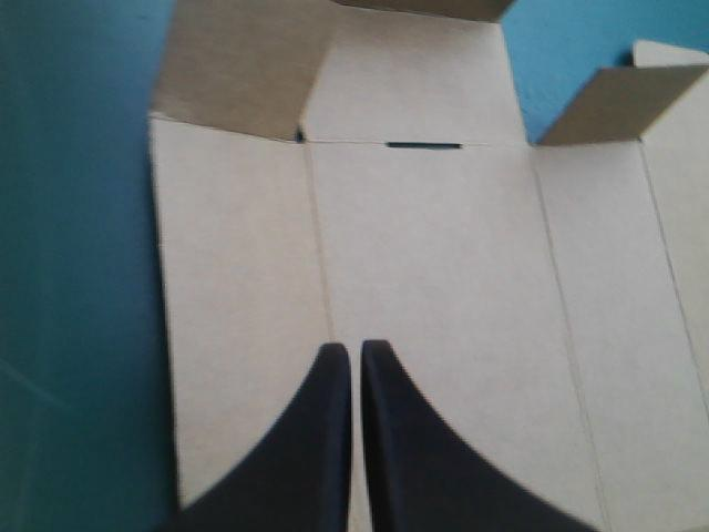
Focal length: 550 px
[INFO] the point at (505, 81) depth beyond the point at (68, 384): 15.6 cm
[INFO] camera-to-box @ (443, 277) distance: 37.8 cm
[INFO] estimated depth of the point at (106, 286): 30.2 cm
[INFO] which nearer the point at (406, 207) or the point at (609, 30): the point at (406, 207)
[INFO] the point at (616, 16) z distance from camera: 49.7 cm
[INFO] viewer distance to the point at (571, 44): 46.8 cm
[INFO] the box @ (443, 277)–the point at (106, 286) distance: 21.2 cm
